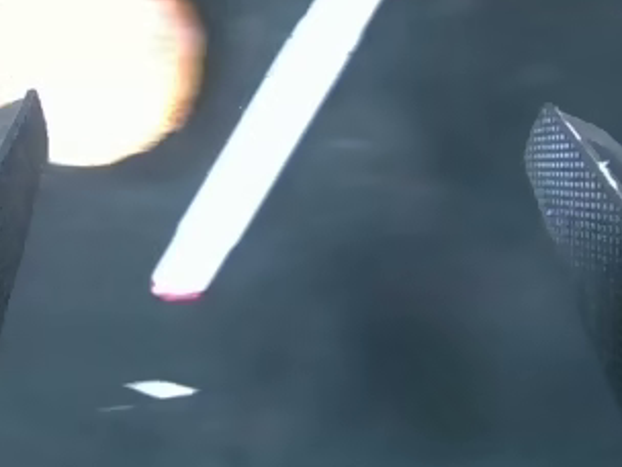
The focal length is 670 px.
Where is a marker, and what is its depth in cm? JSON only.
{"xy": [273, 119], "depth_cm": 25.3}
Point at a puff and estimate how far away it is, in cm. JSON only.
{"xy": [89, 48], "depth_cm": 23.4}
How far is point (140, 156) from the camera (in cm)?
27.5
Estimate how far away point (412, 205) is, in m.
0.258
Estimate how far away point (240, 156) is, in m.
0.261
